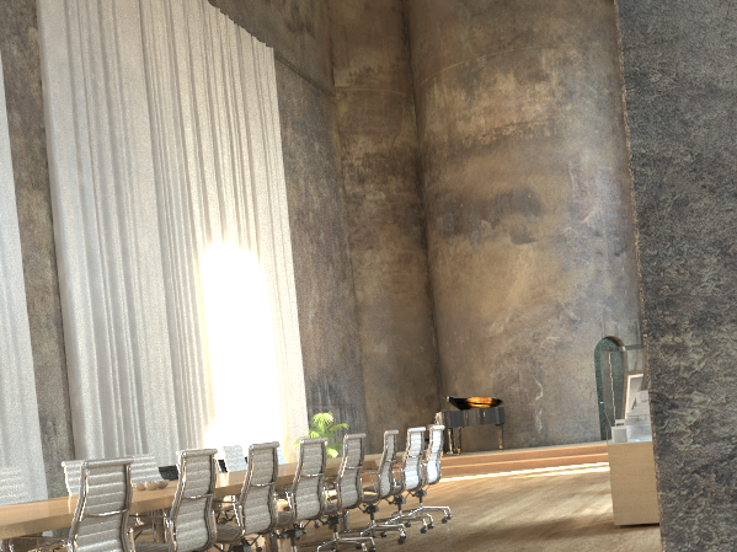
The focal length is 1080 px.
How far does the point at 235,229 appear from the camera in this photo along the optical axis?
19439mm

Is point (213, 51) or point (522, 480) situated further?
point (213, 51)

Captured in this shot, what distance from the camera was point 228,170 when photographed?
19.5 m

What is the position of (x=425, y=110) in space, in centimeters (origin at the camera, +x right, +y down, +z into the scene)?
(132, -378, 2618)

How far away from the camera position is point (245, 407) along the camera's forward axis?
18572 mm

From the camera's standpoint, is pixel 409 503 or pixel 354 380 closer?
pixel 409 503

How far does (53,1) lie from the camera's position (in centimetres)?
1519

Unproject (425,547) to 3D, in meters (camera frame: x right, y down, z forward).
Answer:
(0.48, 2.28, 8.93)

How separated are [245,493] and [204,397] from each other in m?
10.6

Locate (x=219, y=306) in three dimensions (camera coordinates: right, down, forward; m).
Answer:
(-2.48, 0.52, 18.28)

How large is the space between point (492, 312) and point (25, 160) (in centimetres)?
1248

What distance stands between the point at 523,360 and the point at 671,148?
70.8ft

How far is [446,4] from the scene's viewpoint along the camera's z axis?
25.5m

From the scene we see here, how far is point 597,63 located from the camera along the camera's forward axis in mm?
24910

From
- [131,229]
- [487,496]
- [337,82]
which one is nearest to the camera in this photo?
[487,496]

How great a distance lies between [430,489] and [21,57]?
8.54 meters

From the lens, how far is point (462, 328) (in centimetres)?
2483

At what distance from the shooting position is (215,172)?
1914 cm

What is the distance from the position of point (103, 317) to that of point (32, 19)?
3.94 meters

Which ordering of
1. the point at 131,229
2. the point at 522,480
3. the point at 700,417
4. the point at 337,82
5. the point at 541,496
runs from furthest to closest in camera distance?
the point at 337,82
the point at 522,480
the point at 131,229
the point at 541,496
the point at 700,417

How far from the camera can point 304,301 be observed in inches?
885

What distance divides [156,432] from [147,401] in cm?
48

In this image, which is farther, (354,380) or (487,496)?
(354,380)
